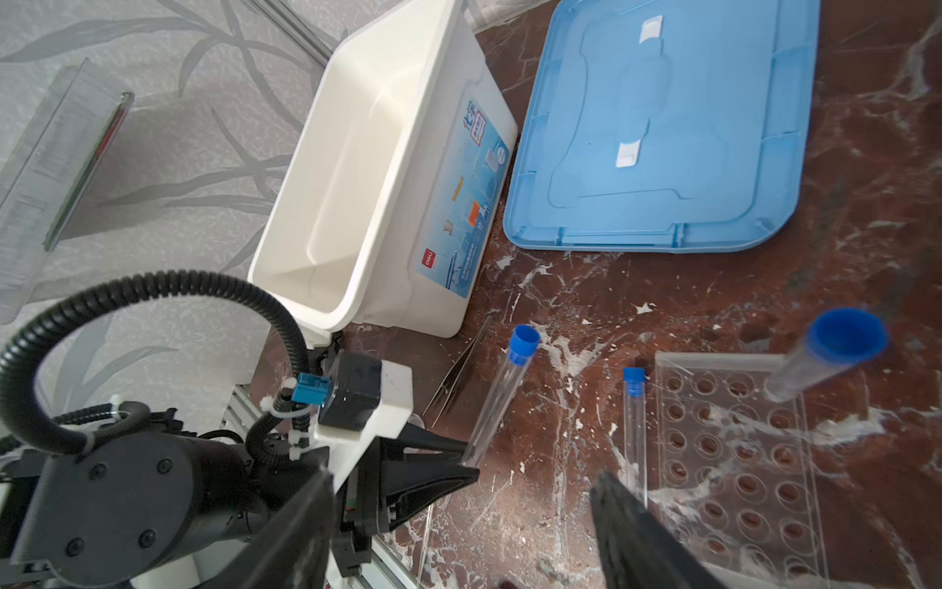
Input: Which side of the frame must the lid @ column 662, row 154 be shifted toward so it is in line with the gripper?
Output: Left.
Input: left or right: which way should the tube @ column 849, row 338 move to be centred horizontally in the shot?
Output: Left.
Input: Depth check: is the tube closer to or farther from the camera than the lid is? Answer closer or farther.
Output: Closer.
